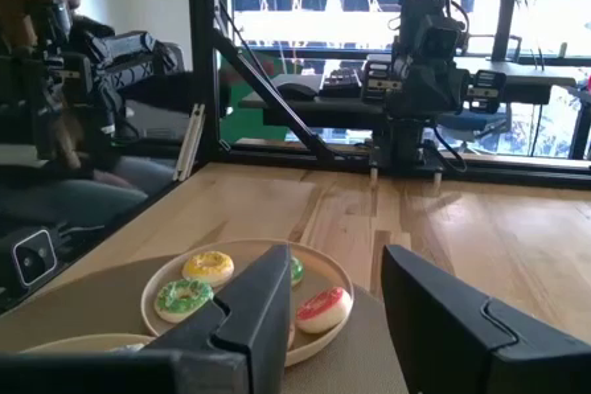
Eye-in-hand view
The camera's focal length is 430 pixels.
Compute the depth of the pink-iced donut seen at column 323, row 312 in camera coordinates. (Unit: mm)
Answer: approx. 341mm
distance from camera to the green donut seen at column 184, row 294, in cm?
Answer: approx. 37.4cm
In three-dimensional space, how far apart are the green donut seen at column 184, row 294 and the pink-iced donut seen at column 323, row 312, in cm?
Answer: approx. 12.4cm
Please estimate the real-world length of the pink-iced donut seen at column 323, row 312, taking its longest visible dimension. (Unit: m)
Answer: approx. 0.048m
